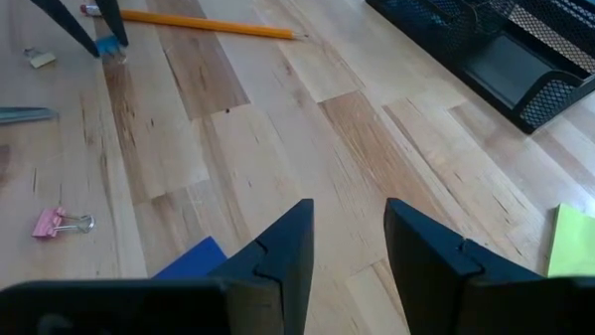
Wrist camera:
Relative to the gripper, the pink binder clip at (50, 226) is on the left.
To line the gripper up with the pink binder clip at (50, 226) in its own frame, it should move 0.152m to the left and 0.036m down.
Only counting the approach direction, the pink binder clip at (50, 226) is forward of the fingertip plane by 0.046m.
